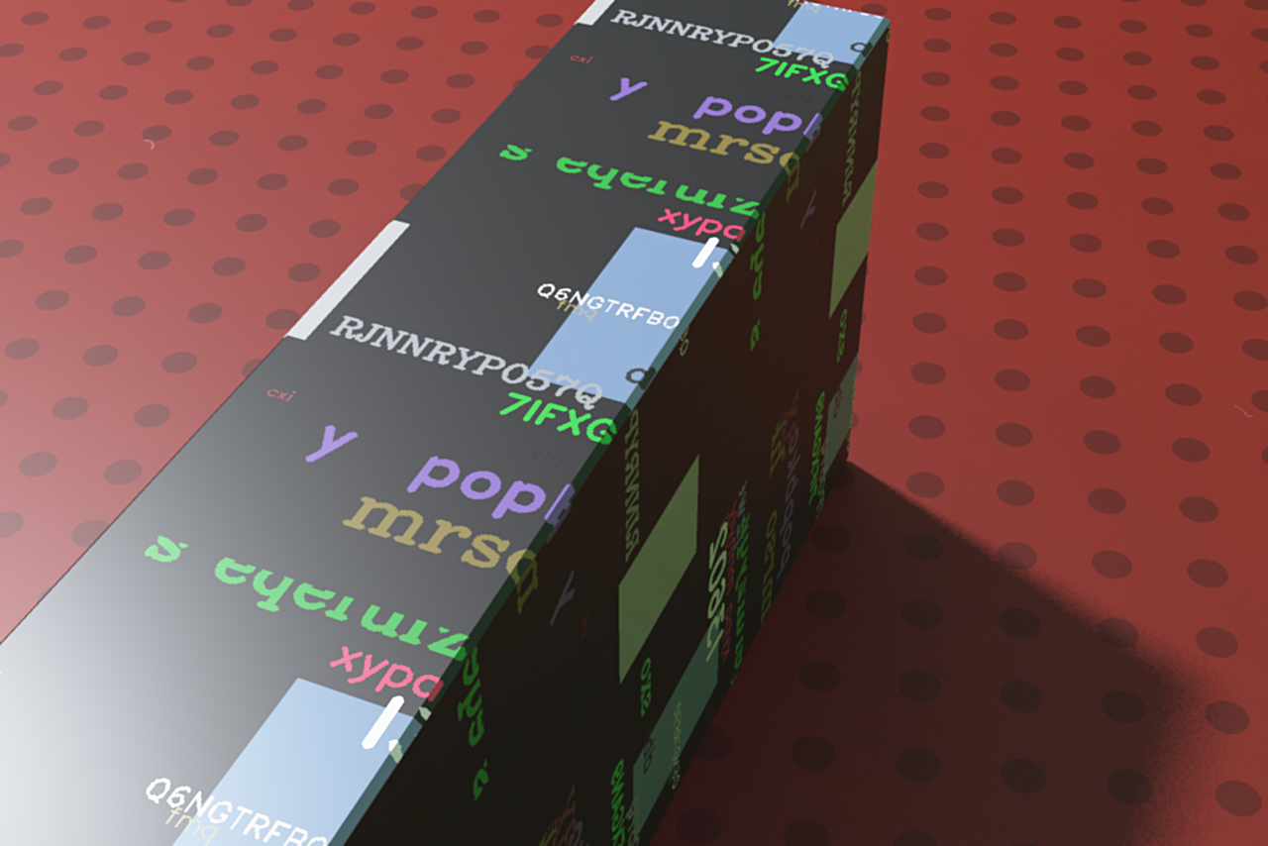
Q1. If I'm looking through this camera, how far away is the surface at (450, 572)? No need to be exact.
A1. 18cm

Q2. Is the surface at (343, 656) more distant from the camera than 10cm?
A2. yes

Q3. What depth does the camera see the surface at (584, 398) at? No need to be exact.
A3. 19cm

